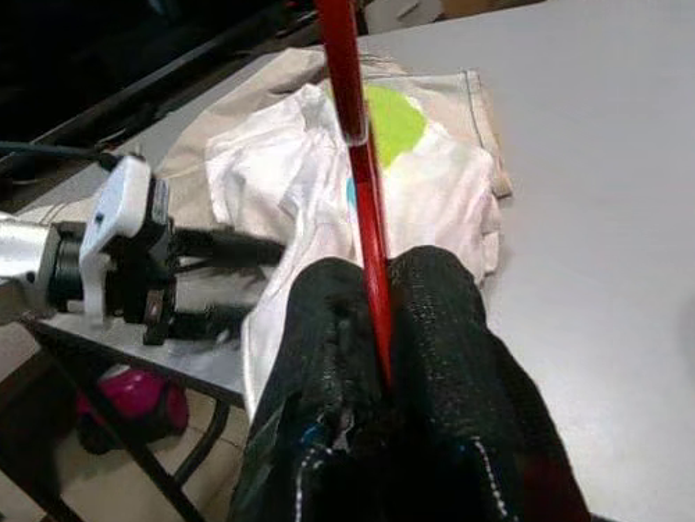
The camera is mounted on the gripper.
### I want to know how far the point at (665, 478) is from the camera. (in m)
0.210 meters

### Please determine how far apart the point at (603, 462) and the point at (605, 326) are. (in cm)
7.7 centimeters

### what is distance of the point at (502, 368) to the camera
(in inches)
2.6 inches

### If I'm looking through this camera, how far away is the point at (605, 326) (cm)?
27.6 centimeters

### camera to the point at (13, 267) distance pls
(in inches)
12.4 inches

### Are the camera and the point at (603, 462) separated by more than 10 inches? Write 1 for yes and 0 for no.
0

